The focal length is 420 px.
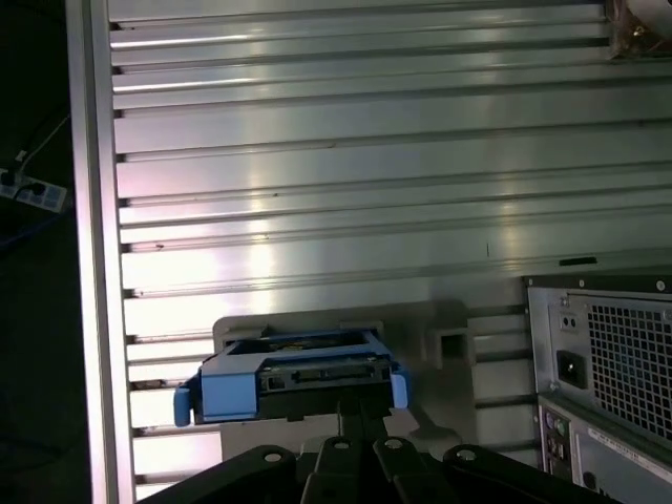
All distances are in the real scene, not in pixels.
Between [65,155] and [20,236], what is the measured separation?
25.9 cm

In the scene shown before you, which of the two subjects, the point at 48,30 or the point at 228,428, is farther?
the point at 48,30

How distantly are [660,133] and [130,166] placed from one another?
48.1 centimetres

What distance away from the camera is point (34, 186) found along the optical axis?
115.9 cm

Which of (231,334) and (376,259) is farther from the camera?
(376,259)

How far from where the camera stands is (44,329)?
116.7 cm

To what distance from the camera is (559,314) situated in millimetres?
338

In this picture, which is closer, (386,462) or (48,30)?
(386,462)

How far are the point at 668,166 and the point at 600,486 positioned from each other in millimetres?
287

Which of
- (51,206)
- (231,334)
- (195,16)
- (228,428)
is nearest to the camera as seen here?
(231,334)

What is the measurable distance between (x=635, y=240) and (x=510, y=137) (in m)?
0.148

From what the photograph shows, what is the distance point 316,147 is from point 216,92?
0.334 feet

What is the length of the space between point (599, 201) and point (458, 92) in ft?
0.528

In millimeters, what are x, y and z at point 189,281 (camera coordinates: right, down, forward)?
(-126, 22, 363)

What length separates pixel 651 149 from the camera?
378mm

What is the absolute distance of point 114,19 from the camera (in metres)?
0.371

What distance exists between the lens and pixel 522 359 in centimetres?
36.6

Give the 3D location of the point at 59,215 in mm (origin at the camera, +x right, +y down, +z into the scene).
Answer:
(-781, -117, 1175)

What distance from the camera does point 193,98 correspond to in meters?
0.370

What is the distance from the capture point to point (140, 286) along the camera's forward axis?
36.2 centimetres

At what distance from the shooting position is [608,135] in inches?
14.86

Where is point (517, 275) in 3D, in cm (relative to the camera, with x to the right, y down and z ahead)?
(16.3, 1.7, 36.9)

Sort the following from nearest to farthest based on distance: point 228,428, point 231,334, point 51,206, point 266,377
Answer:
point 266,377 < point 231,334 < point 228,428 < point 51,206
